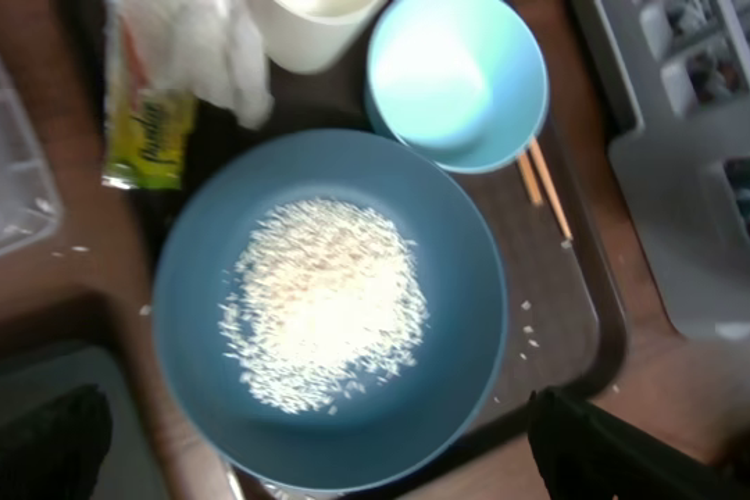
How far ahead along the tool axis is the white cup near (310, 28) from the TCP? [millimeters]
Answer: 191
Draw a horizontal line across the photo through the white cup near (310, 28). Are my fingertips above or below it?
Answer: below
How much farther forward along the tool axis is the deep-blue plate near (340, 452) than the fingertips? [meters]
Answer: 0.123
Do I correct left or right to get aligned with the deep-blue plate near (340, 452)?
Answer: right
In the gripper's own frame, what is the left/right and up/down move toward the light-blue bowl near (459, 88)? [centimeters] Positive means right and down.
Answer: [+10.2, -3.5]
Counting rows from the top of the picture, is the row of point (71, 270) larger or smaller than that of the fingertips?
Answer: smaller
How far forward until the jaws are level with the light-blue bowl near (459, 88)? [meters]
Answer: 0.274
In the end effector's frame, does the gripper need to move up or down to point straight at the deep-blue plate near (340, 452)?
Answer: down
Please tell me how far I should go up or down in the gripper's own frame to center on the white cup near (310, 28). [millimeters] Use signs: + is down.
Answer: -73
